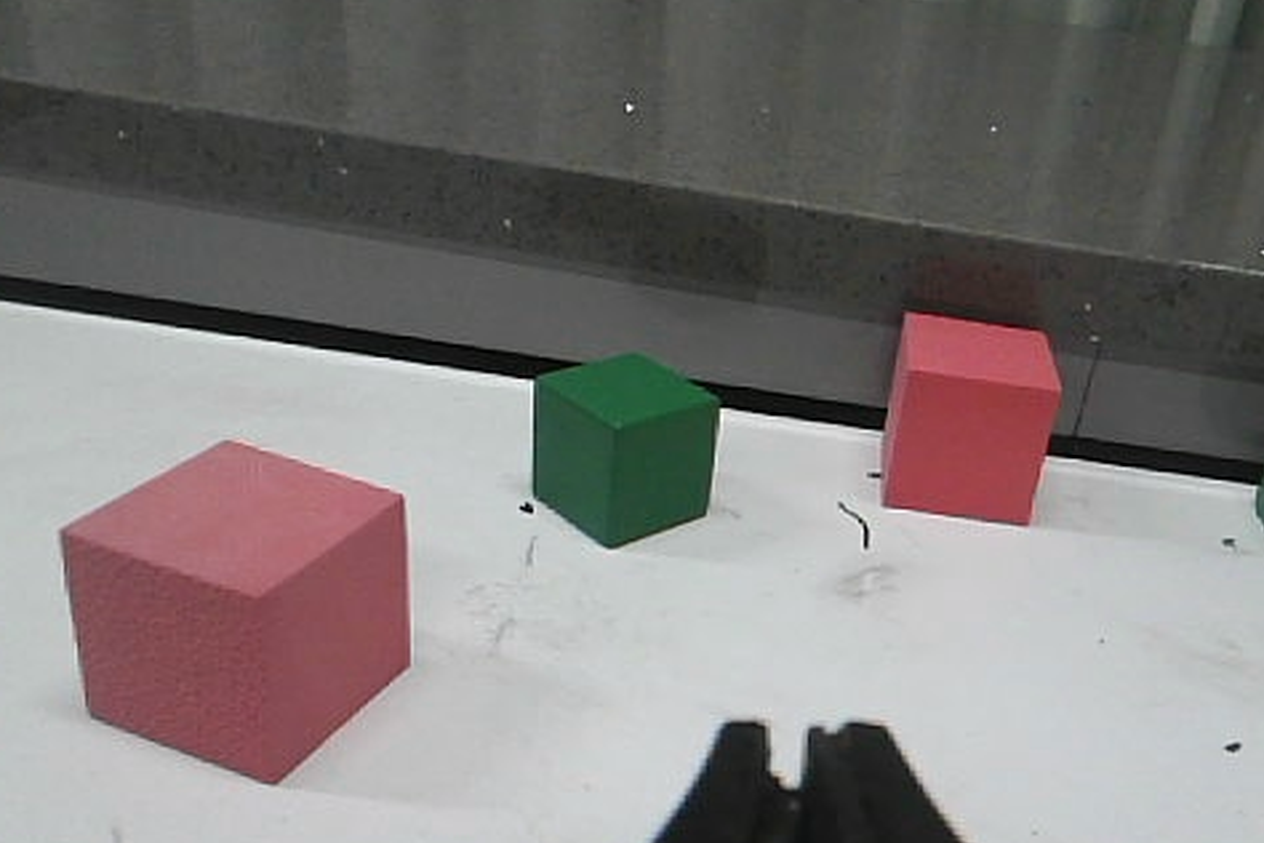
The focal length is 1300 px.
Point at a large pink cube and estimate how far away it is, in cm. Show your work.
Position in the image: (238, 609)
Edges: (62, 548), (408, 663)
Size in the image = √((408 − 62)² + (663 − 548)²) = 365 px
Real size ≈ 9.5 cm
Distance from the camera = focal length × real size ÷ size in the image = 1300 × 9.5 ÷ 365 = 33.8 cm
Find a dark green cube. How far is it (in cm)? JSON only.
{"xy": [622, 449], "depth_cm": 44.2}
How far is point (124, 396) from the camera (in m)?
0.506
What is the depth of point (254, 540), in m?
0.331
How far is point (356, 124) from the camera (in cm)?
53.4
